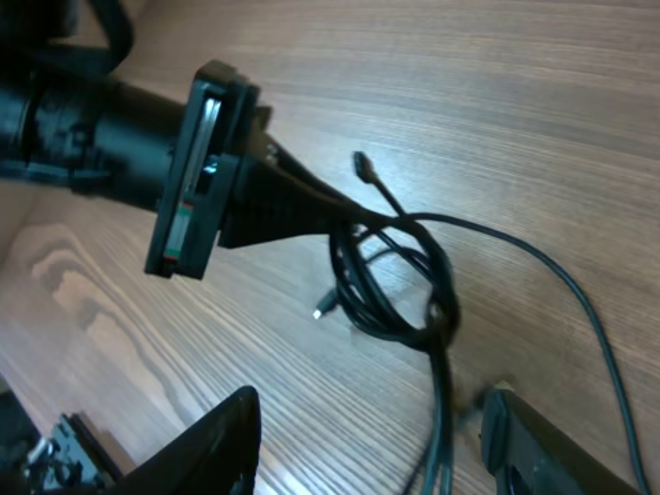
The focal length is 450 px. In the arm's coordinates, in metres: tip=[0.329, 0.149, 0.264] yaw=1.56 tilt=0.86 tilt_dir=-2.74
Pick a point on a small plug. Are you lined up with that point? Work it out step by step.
Small plug: at (322, 304)
Where the gripper would land if it went straight down: (535, 407)
Offset right in the image ≈ -0.193 m
Offset up in the image ≈ 0.095 m
Image right, in the arm's axes = (cos(yaw), sin(yaw)) = (cos(1.56), sin(1.56)) = (0.011, 1.000)
Image up, in the arm's axes = (-sin(yaw), cos(yaw)) = (-1.000, 0.011)
Move = offset right × image right + offset up × image up = -0.193 × (0.011, 1.000) + 0.095 × (-1.000, 0.011) = (-0.097, -0.192) m
New position = tip + move = (0.329, 0.149) + (-0.097, -0.192) = (0.232, -0.043) m
Length of the move = √((-0.097)² + (-0.192)²) = 0.215 m
Lined up (within 0.02 m)? 0.215 ≥ 0.02, so no
